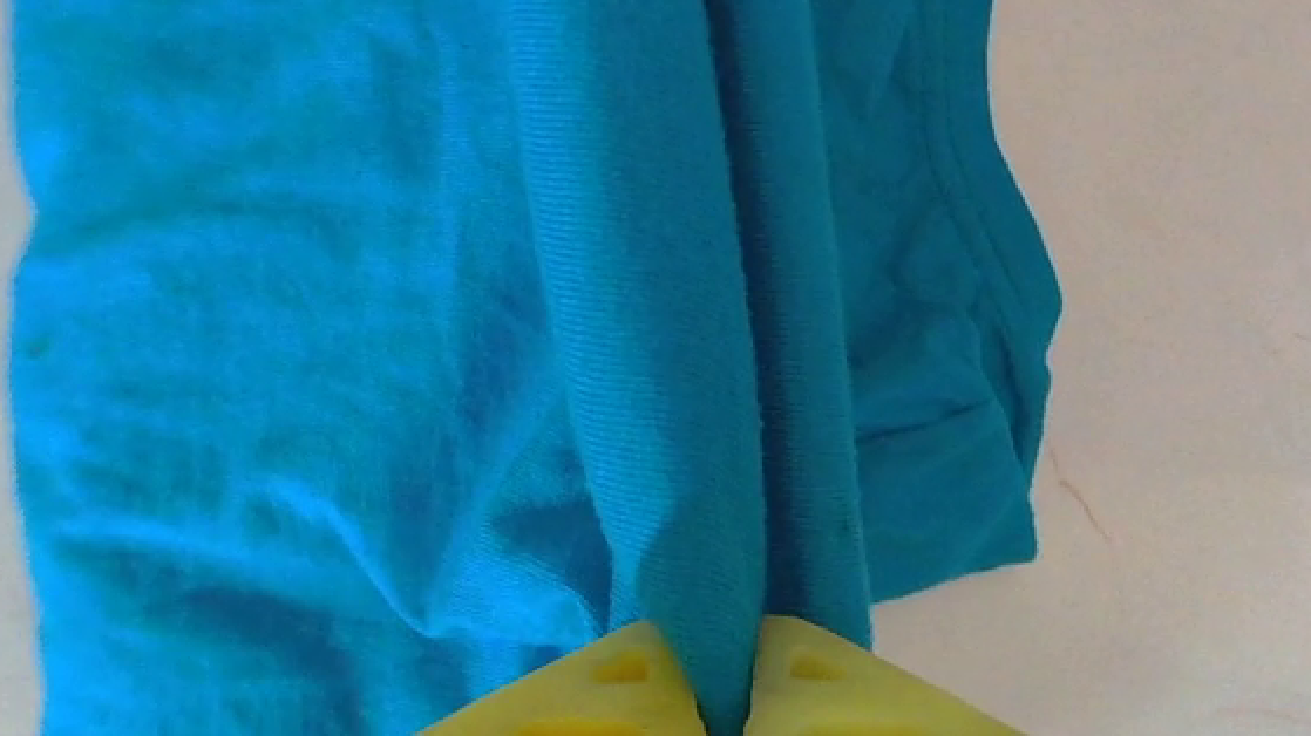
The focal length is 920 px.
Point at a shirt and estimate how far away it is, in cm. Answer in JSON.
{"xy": [317, 254], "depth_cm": 19.5}
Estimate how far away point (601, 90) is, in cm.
10.1
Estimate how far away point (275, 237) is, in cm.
19.3
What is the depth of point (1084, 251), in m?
0.271
